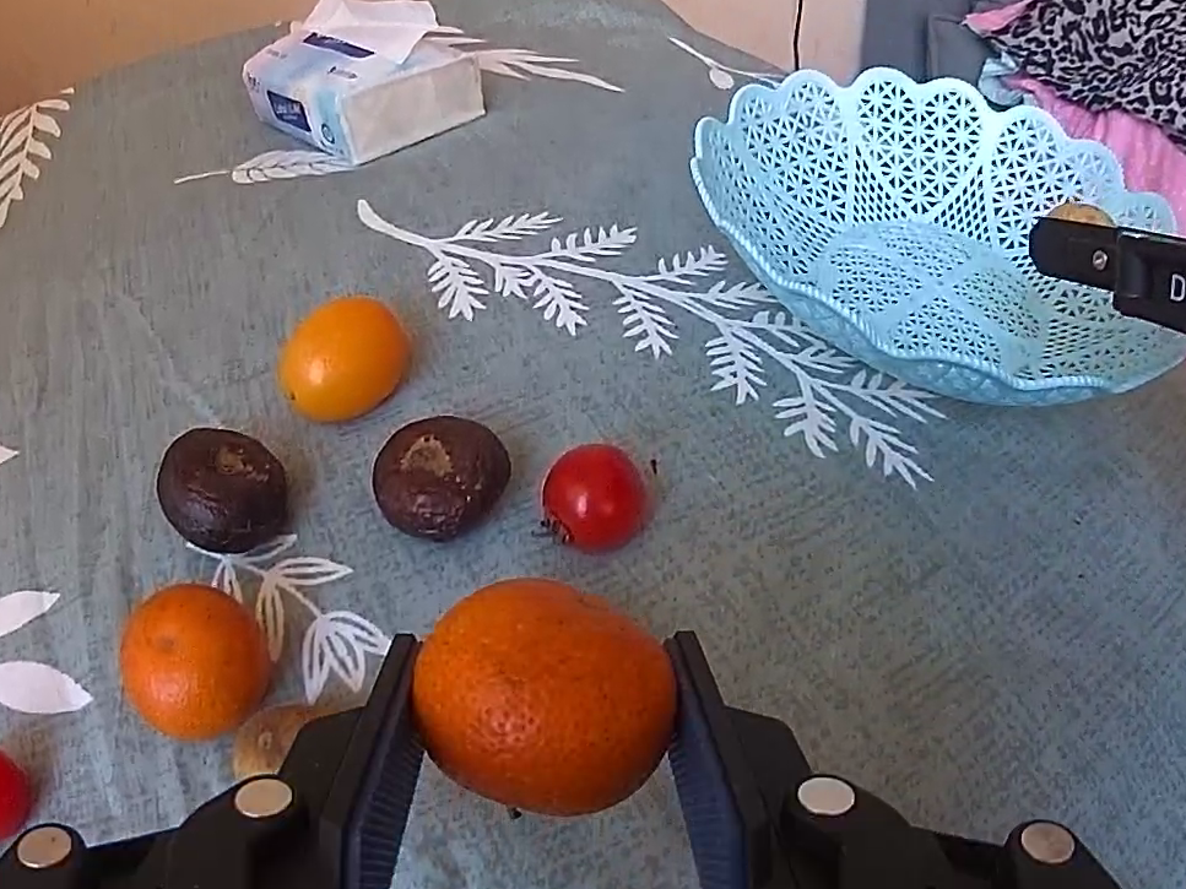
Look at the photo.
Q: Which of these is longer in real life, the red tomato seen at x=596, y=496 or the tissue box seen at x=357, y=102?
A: tissue box
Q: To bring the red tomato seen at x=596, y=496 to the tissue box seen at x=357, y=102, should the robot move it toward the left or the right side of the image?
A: left
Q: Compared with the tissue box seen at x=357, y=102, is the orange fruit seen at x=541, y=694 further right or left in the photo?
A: right
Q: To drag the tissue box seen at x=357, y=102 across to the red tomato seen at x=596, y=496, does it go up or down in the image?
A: down
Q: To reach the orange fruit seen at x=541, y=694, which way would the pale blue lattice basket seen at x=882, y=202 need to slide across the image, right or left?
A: left
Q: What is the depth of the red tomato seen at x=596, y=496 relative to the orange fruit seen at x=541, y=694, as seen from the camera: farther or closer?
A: farther
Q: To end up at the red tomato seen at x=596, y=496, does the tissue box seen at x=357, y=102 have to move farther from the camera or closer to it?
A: closer
